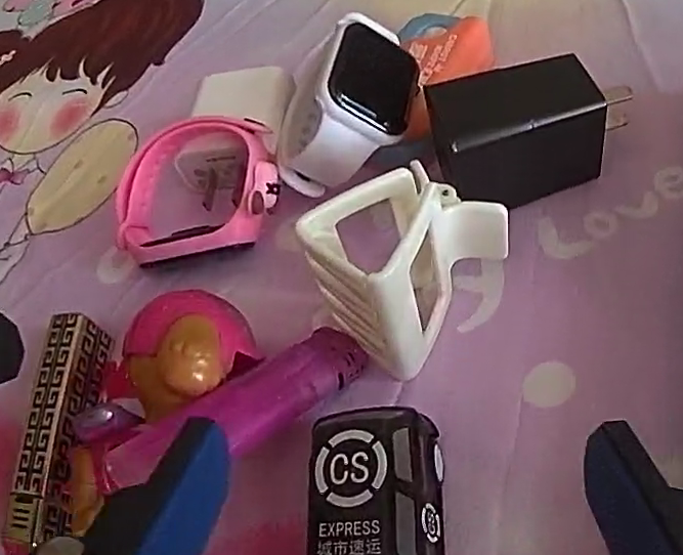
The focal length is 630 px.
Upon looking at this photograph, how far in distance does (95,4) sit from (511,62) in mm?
289

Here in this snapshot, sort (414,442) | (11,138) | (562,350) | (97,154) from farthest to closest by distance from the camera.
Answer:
(11,138) > (97,154) > (562,350) > (414,442)

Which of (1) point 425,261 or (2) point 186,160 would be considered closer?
(1) point 425,261

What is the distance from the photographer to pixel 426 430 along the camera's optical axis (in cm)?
15.2

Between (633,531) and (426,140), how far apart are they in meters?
0.153

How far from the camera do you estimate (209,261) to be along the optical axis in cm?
22.3

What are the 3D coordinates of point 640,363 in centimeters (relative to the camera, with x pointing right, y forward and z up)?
(8.1, 15.7, -2.4)

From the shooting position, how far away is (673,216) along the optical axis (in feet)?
0.583

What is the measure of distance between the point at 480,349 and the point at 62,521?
137mm

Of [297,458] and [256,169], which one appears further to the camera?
[256,169]

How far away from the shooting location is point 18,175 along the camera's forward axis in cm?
29.5

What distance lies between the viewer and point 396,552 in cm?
12.8

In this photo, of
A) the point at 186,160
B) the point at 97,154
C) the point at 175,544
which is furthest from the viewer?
the point at 97,154

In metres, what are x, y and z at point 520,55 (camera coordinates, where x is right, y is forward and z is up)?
(0.072, 0.238, 0.090)

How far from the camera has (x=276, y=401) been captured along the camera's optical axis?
0.518 ft

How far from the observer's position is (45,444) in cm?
17.6

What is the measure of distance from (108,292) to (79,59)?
7.13 inches

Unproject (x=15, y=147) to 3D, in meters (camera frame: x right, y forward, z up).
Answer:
(-0.182, 0.311, 0.070)

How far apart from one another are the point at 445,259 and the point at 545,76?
0.065 meters

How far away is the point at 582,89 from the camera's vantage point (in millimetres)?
173

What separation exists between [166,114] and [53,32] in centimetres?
16.7

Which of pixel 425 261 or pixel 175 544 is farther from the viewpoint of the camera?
pixel 425 261

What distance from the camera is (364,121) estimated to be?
193mm
